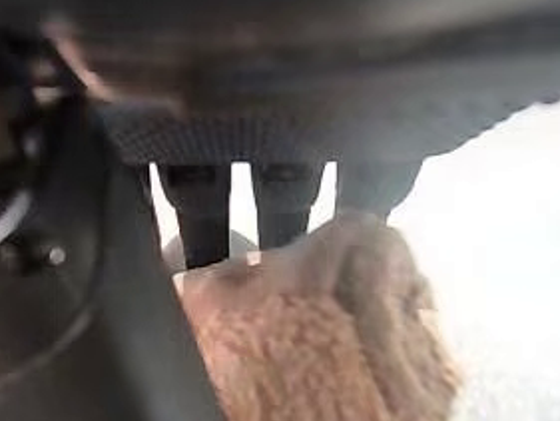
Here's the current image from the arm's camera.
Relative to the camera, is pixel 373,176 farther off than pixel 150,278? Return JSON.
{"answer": true}
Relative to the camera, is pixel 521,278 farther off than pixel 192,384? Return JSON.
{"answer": true}
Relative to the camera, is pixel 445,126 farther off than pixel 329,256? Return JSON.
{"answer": false}
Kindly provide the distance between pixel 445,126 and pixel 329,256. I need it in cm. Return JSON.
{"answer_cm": 4.5}
